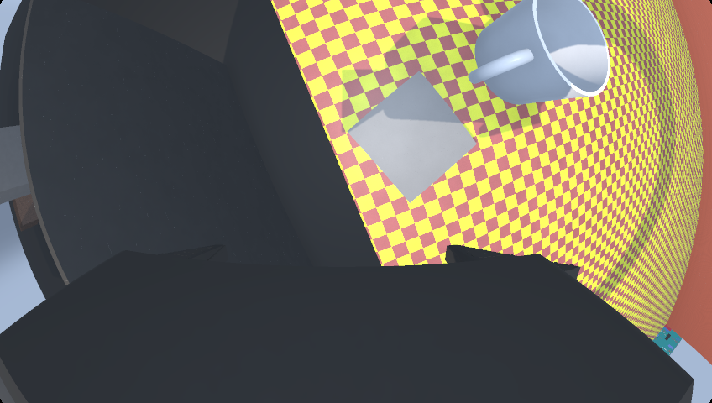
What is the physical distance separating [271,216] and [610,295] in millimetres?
936

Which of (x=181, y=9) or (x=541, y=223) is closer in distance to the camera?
(x=541, y=223)

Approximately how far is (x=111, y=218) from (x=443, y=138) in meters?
0.432

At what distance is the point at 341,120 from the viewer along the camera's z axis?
0.207 meters

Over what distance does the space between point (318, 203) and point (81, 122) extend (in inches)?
31.80

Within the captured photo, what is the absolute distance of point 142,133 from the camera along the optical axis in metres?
0.341

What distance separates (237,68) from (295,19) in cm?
83.8

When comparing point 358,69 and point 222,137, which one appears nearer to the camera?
point 358,69

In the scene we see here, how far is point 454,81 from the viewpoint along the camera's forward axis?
19.8 cm

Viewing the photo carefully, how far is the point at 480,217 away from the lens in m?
0.229

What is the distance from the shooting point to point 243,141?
0.798m

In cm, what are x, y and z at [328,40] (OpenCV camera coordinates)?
(-2.4, -14.0, 18.9)

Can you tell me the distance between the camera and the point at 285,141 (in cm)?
89.7

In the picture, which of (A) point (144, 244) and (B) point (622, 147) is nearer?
(B) point (622, 147)

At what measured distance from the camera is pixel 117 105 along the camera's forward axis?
0.926 feet

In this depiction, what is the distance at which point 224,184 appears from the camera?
59.7cm

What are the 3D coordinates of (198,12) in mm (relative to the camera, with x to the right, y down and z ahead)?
(-695, -835, 741)
